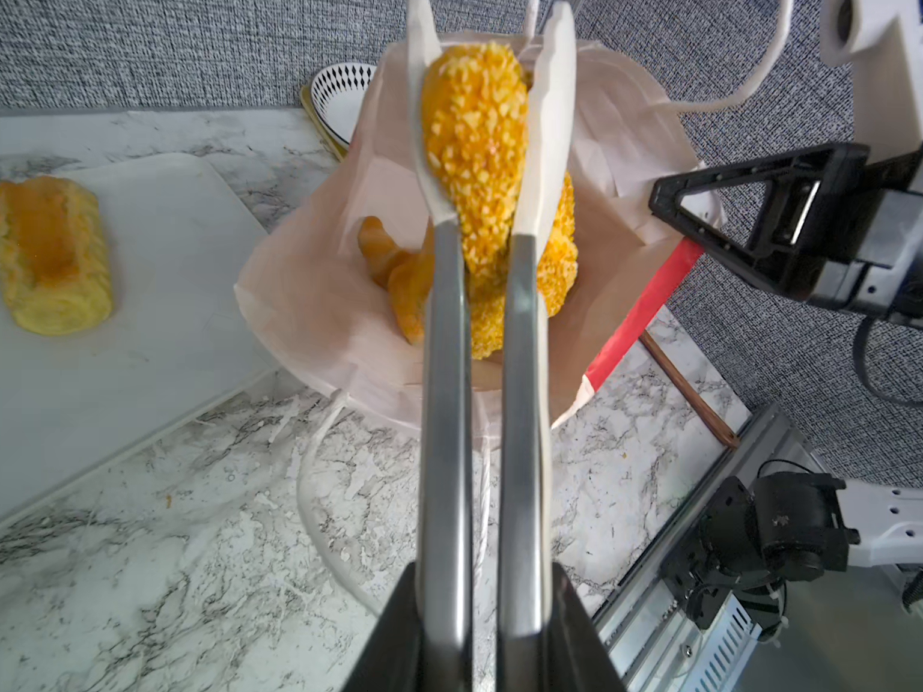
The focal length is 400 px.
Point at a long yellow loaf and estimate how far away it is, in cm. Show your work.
Position in the image: (49, 248)
Opposite edges: (35, 178), (65, 333)
Span in the image = sqrt((65 - 35)^2 + (333 - 178)^2) = 158 px
Real span: about 13.5 cm
Distance = focal length * real span / span in the image = 400 * 13.5 / 158 = 34.2 cm
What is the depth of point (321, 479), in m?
0.36
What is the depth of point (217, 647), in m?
0.28
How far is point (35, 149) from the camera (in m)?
0.39
